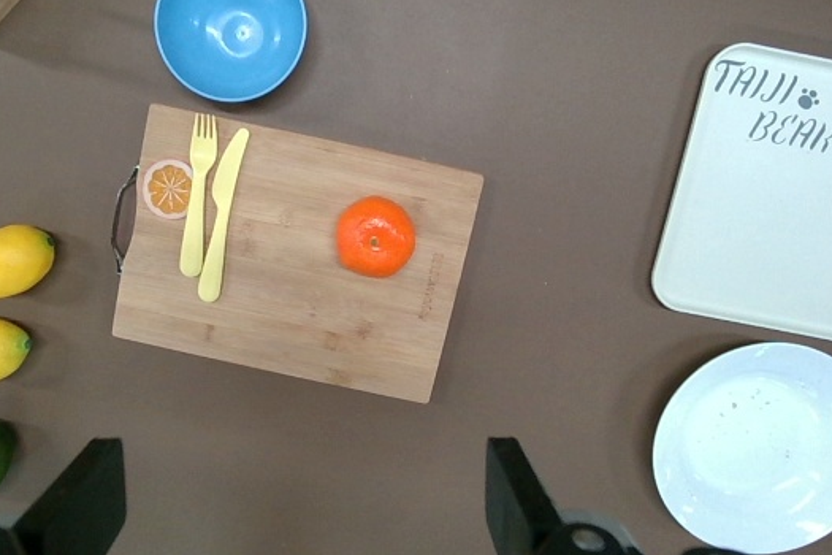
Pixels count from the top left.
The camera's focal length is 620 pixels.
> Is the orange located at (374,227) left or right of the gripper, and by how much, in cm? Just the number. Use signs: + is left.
-3.5
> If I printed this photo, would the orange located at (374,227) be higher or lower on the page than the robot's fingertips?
higher
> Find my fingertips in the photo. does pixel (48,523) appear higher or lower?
lower
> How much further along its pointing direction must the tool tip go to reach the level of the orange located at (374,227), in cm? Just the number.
38.4
